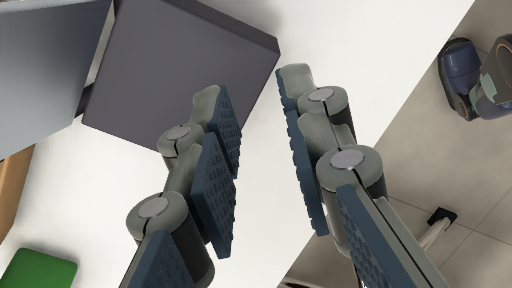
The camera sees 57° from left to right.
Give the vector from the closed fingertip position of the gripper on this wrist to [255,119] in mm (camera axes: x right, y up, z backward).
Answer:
(-1, 11, -162)

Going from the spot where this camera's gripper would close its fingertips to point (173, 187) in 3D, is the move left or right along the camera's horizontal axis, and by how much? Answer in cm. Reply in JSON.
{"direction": "left", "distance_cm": 2.4}

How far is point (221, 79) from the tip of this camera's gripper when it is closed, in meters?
0.104

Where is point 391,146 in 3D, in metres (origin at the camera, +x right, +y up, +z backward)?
(0.356, -0.007, -1.237)

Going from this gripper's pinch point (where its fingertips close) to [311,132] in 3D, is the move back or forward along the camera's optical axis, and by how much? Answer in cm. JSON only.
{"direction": "back", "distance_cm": 4.1}

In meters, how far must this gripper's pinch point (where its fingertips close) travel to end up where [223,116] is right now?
0.014

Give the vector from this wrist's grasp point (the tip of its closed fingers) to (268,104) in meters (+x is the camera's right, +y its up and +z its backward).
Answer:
(0.008, 0.021, -0.156)

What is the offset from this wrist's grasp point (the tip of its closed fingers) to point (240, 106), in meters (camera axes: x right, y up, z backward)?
(-0.010, 0.016, -0.106)

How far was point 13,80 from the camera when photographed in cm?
19.5

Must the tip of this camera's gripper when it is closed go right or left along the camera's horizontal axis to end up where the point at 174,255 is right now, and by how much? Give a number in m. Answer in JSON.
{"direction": "left", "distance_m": 0.020}

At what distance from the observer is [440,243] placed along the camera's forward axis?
1.415 meters

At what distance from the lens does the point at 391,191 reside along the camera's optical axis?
1310 mm

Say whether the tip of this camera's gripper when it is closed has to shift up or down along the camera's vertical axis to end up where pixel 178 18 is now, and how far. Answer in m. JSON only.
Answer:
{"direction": "up", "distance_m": 0.060}

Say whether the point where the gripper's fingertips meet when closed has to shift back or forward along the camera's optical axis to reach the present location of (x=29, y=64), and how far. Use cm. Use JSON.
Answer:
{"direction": "forward", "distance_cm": 2.7}

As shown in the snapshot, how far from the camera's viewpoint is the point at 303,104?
0.147m

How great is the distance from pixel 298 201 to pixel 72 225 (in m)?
0.181

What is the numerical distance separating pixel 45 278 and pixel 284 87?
0.294m

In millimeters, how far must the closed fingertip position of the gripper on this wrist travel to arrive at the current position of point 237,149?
14

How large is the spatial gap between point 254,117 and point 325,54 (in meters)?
0.066

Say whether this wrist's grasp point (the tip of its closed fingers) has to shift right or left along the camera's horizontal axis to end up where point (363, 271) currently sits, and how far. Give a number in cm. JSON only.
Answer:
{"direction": "right", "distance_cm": 2.2}
